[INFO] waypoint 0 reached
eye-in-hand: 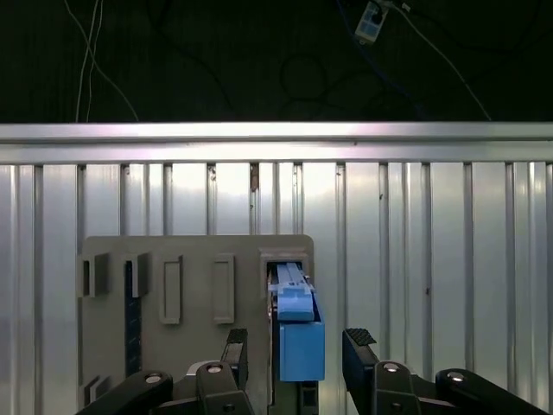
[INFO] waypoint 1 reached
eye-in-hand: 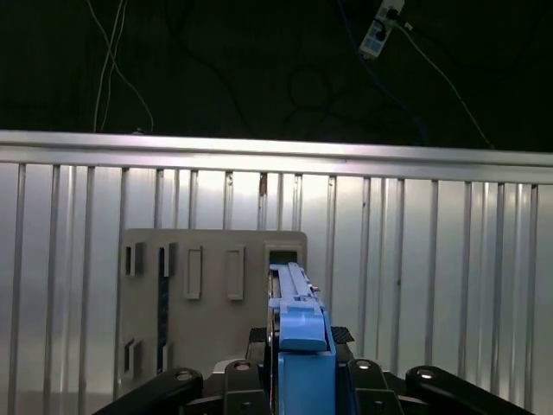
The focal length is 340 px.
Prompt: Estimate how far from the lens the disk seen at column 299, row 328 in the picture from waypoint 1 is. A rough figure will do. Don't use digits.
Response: One hundred twenty-five millimetres.

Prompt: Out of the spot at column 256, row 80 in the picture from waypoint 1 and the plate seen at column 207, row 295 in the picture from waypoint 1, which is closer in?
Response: The plate seen at column 207, row 295 in the picture from waypoint 1.

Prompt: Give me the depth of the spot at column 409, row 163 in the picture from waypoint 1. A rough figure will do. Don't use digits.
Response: Three hundred ninety-seven millimetres.

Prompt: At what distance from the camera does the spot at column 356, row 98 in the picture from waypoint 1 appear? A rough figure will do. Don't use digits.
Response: One thousand two hundred twenty millimetres.

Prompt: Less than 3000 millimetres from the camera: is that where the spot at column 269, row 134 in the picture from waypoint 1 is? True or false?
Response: True.

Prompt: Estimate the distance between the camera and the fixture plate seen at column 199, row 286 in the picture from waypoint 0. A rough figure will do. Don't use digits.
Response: Three hundred four millimetres.

